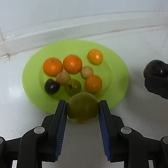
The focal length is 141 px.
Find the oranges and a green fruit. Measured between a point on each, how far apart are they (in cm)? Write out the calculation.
Oranges: at (72, 63), depth ≈ 26.9 cm
Green fruit: at (82, 107), depth ≈ 10.7 cm
Offset in the image plane ≈ 4.4 cm
Depth offset = 26.9 − 10.7 = 16.2 cm
Total distance = √(offset in the image plane² + depth offset²) = √(4.4² + 16.2²) = 16.8 cm
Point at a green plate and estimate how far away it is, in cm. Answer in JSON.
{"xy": [118, 73], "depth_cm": 28.2}
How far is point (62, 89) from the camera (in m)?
0.26
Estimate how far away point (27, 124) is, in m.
0.21
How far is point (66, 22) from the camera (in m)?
0.37
